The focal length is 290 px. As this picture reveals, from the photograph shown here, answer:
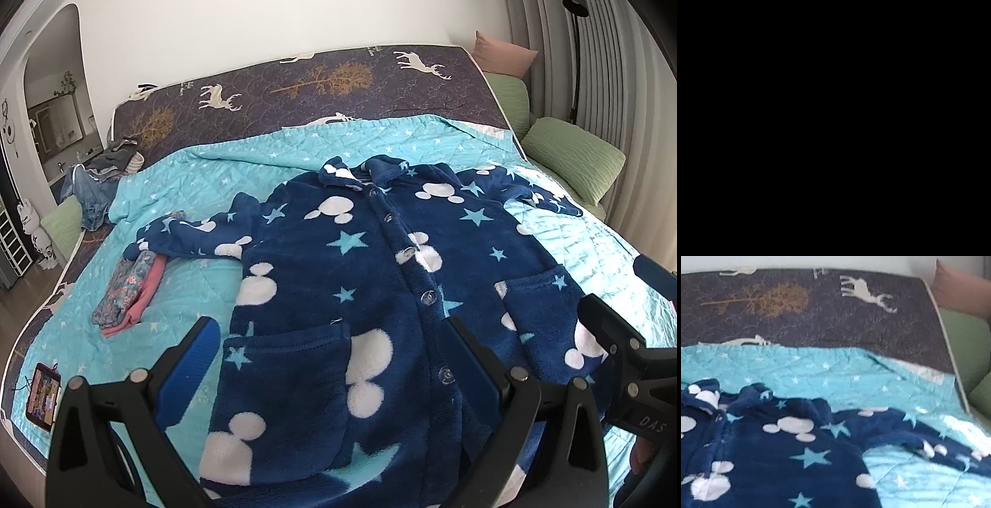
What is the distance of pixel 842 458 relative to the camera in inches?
14.93

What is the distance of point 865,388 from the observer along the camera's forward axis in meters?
0.919

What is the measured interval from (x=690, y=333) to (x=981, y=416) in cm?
115.2

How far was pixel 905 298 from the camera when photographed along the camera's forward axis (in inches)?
49.36

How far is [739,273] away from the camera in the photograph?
1211 millimetres

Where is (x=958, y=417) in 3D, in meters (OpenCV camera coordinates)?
(0.396, 0.093, 0.869)

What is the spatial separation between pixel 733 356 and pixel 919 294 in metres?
0.896

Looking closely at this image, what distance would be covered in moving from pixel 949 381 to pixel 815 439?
0.749m

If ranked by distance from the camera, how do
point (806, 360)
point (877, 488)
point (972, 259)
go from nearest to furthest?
point (877, 488) → point (806, 360) → point (972, 259)

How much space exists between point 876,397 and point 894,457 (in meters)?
0.464

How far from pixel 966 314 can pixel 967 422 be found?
70.1cm

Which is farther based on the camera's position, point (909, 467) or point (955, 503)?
point (909, 467)

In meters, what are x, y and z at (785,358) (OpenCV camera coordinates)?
(-0.159, -0.076, 0.918)

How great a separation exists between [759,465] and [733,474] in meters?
0.037

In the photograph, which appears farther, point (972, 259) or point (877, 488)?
point (972, 259)

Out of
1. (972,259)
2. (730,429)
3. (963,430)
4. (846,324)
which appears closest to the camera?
(730,429)

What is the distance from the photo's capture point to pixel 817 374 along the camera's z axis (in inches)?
35.43

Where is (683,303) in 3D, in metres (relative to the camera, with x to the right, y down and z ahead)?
(-0.624, -0.367, 1.087)

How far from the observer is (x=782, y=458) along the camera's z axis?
14.30 inches

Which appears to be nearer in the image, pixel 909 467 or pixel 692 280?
pixel 909 467

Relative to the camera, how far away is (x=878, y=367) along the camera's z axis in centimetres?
99.4

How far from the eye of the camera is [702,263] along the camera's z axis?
122.8cm

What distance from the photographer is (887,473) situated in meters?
0.397
